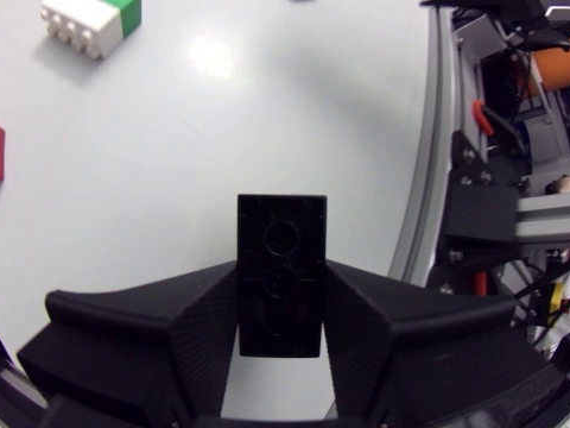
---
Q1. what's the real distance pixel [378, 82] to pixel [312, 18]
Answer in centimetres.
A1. Roughly 8.2 centimeters in a straight line.

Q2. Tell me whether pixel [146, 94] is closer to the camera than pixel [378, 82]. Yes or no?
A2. yes

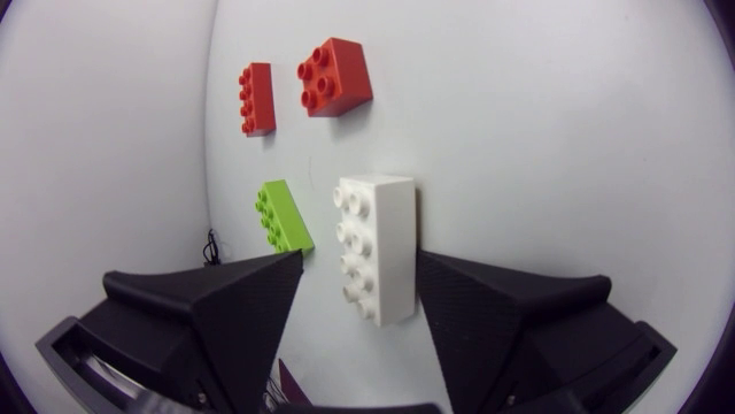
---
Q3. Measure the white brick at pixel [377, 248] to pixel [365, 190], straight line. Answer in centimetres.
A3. 2.3 centimeters

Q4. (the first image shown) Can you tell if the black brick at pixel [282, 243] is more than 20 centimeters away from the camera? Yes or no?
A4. no

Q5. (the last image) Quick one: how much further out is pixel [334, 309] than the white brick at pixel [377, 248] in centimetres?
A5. Around 8.6 centimeters, I think.

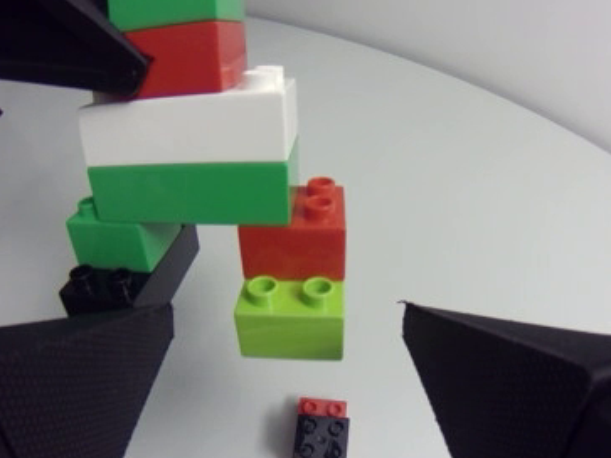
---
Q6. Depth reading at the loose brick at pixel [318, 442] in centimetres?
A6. Roughly 19.8 centimeters.

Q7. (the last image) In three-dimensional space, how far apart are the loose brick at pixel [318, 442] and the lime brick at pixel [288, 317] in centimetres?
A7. Close to 13.3 centimeters.

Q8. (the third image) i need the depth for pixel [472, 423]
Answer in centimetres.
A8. Roughly 7.0 centimeters from the viewpoint.

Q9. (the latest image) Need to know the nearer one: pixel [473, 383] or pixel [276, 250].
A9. Pixel [473, 383] is closer to the camera.

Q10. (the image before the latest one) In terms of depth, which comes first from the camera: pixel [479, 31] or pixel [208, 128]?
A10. Pixel [479, 31] is nearer the lens.

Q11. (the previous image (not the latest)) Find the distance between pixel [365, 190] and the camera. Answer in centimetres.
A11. Its depth is about 9.8 centimeters.

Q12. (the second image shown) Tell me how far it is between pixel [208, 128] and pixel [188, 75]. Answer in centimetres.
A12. Looks like 15.4 centimeters.

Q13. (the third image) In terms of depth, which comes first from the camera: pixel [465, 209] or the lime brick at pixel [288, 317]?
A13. The closer one is the lime brick at pixel [288, 317].

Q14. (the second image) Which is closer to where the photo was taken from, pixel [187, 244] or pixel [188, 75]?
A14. Looks like pixel [188, 75].

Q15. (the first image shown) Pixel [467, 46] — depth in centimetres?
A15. 23.8 centimeters from the camera.

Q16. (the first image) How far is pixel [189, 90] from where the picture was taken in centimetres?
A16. Depth: 14.4 centimeters.

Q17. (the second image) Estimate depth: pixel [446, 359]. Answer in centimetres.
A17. Around 8.2 centimeters.

